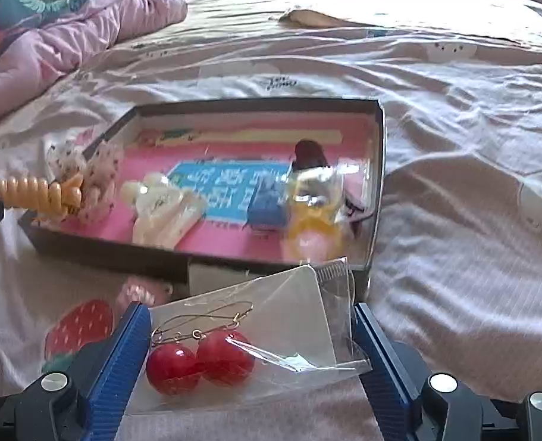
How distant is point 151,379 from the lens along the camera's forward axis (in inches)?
3.99

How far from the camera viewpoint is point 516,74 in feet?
1.452

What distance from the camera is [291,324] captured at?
0.351ft

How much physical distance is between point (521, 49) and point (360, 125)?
0.443m

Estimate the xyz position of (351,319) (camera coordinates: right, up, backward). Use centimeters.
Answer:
(2.5, -3.0, -10.7)

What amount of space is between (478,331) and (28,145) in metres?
0.638

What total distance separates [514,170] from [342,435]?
273 mm

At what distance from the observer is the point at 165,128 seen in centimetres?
43.9

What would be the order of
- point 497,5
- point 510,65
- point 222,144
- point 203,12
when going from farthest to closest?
point 203,12 > point 497,5 > point 510,65 > point 222,144

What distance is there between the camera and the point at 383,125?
309 millimetres

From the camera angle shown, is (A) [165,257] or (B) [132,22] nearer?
(A) [165,257]

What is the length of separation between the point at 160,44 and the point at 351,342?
0.821 m

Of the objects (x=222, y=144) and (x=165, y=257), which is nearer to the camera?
(x=165, y=257)

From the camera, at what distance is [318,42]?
0.609 metres

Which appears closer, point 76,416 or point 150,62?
point 76,416

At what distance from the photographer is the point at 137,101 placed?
1.771ft

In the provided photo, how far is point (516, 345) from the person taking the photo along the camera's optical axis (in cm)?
15.7

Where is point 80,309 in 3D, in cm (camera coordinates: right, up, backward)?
(-14.2, -6.7, -24.2)

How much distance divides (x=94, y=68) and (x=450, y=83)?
30.34 inches

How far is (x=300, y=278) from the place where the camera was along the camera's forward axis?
0.117 m

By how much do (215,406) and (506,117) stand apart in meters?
0.430

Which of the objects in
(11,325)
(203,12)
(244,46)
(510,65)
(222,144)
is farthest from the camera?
(203,12)

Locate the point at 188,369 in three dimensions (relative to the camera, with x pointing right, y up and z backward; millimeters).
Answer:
(-23, -43, -97)
